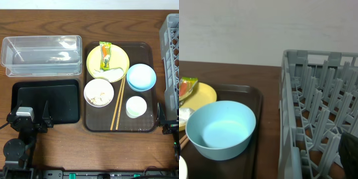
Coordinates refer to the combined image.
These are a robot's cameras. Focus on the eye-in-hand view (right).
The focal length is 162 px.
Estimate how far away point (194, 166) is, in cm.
25.5
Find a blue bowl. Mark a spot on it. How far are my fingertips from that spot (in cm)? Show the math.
Where the fingertips would meet: pixel (255, 148), depth ≈ 9.5 cm
Blue bowl: pixel (221, 130), depth ≈ 31.9 cm
Ahead = object depth − fingertip depth = 31.9 − 9.5 = 22.4 cm
Right of the fingertips ≈ -6.8 cm
Down from the fingertips ≈ 4.8 cm
Total distance = √(ahead² + right² + down²) = √(22.4² + (-6.8)² + 4.8²) = 23.9 cm
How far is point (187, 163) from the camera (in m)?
0.259
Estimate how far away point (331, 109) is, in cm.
36.4
